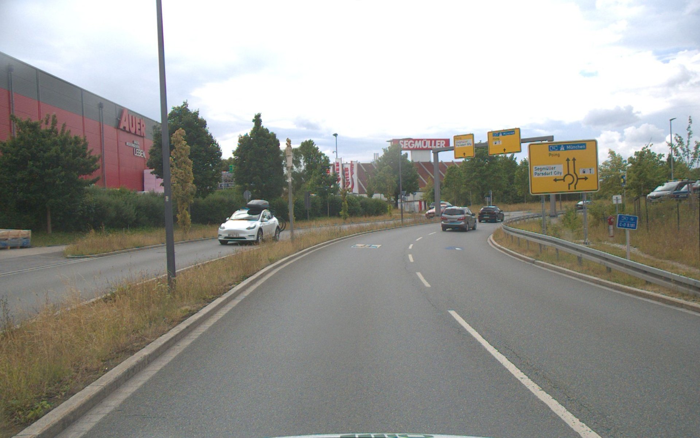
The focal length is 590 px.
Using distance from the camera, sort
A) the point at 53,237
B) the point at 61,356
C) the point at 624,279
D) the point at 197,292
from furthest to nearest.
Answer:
the point at 53,237 → the point at 624,279 → the point at 197,292 → the point at 61,356

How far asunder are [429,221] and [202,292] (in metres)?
42.7

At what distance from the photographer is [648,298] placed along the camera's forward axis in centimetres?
1094

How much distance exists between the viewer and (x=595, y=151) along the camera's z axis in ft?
77.2

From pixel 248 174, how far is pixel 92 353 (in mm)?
50648

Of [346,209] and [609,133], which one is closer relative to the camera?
[609,133]

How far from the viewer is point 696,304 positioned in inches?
381

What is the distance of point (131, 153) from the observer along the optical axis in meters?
60.6

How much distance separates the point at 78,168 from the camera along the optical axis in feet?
106

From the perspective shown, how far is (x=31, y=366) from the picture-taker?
503 cm

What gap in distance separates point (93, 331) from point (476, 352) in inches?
175

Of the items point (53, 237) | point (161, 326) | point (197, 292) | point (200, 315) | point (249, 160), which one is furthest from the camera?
point (249, 160)

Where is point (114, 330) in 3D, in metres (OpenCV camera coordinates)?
(-2.87, 1.30, 7.01)

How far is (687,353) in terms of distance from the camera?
6642 mm

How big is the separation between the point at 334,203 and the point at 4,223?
1651 inches

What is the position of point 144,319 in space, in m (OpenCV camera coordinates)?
(-2.79, 1.30, 7.77)

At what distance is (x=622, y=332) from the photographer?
7.77 metres

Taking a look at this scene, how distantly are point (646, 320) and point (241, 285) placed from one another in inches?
275

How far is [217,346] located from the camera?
6688mm

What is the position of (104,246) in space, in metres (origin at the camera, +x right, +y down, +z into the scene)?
(-9.23, 1.09, 21.61)

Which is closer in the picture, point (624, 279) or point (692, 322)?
point (692, 322)

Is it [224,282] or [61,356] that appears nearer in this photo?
[61,356]

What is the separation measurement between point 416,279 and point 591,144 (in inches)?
521
